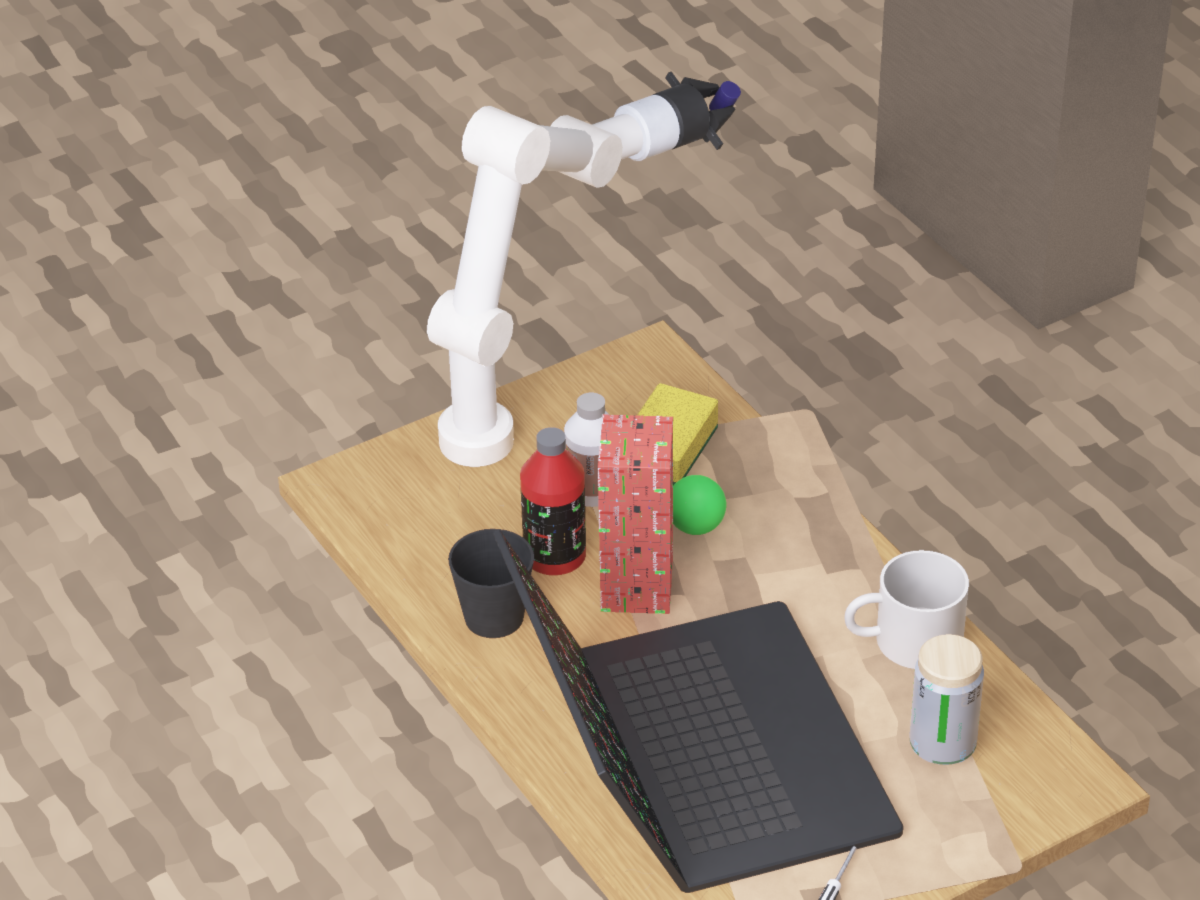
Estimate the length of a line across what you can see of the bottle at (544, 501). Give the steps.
Physical size ≈ 6.5 cm
Endpoints: (521, 502), (584, 500)
Apparent size = √((584 − 521)² + (502 − 500)²) = 63 px
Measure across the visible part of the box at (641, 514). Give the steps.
Physical size ≈ 7.3 cm
Endpoints: (599, 514), (672, 514)
Apparent size = 672 − 599 = 73 px
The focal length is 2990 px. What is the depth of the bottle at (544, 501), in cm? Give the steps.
Depth = focal length × physical size ÷ apparent size = 2990 × 6.5 ÷ 63 = 308.5 cm
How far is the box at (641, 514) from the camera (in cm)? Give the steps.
Depth = focal length × physical size ÷ apparent size = 2990 × 7.3 ÷ 73 = 299.0 cm
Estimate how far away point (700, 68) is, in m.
5.115
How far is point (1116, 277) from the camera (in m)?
4.602
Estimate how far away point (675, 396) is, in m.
3.290
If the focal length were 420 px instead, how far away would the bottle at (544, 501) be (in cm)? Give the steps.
Depth = focal length × physical size ÷ apparent size = 420 × 6.5 ÷ 63 = 43.3 cm
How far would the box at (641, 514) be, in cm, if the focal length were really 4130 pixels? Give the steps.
Depth = focal length × physical size ÷ apparent size = 4130 × 7.3 ÷ 73 = 413.0 cm
